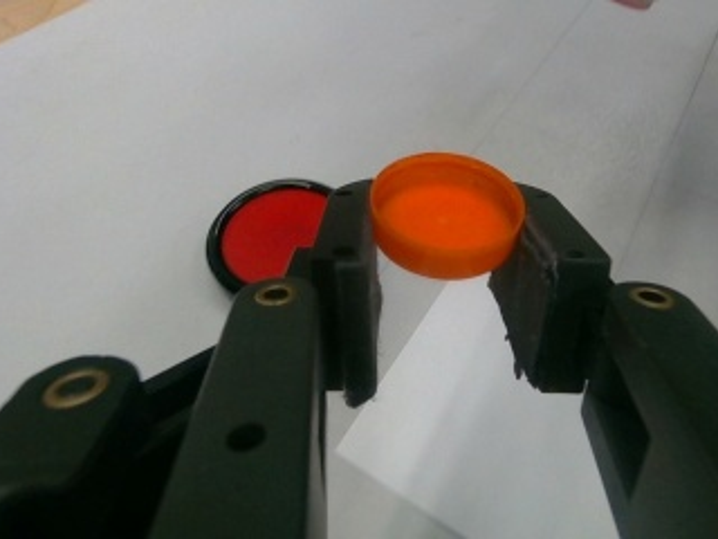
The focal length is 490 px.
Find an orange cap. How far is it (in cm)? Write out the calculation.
Location: (445, 214)
Edges: (373, 216), (526, 216)
Apparent size = 526 - 373 = 153 px
Real size ≈ 2.6 cm
Depth = focal length * real size / apparent size = 490 * 2.6 / 153 = 8.3 cm
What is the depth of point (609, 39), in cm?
34.3
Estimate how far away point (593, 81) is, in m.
0.312
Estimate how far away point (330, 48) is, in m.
0.320
